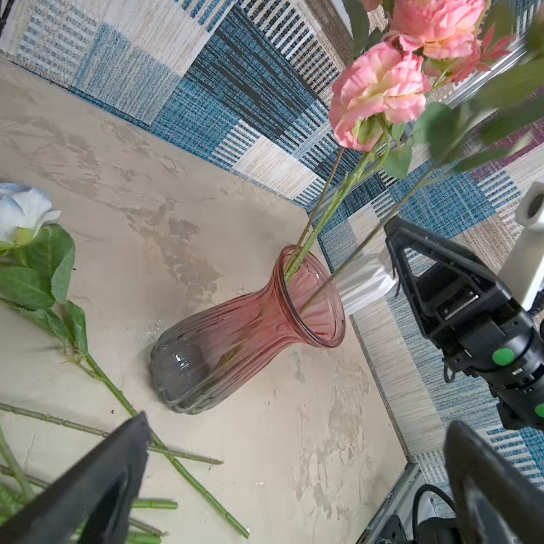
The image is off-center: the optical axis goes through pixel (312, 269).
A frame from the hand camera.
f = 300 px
Operator: What would the camera-frame (x right, y down, z forward) coordinates of the vase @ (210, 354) be, in centimeters, if you shifted the origin to the gripper's fingertips?
Robot: [-9.1, 3.8, 22.6]
